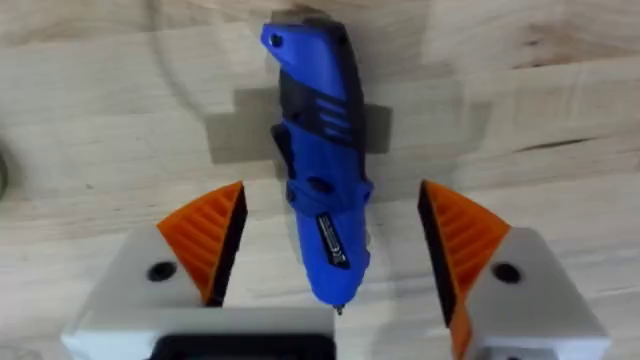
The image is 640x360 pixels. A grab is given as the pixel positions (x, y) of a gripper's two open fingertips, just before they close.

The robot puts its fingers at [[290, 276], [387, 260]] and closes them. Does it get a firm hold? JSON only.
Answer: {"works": false, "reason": "off_balance"}

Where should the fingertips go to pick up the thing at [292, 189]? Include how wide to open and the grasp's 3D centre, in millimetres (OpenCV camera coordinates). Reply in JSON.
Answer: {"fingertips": [[270, 188], [385, 167]], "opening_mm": 79, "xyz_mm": [2, 2, 245]}

